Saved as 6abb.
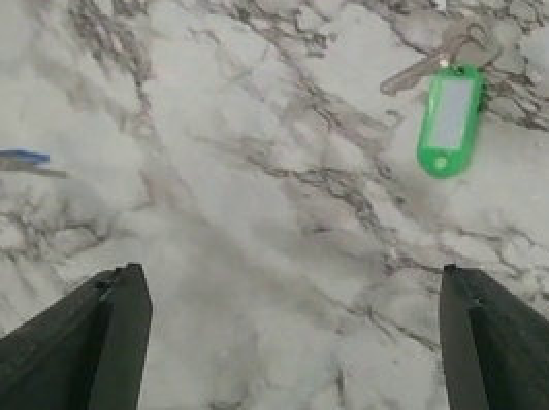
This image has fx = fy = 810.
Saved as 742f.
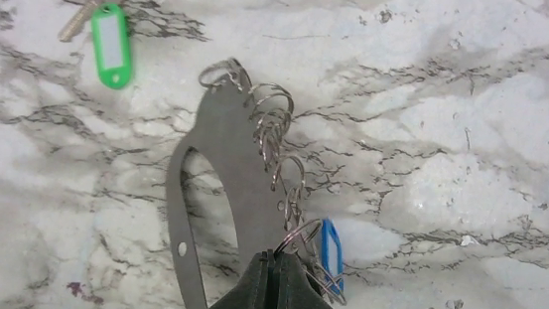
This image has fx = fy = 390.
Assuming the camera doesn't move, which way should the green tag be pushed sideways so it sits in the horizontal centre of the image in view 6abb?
left

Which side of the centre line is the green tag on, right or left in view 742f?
left

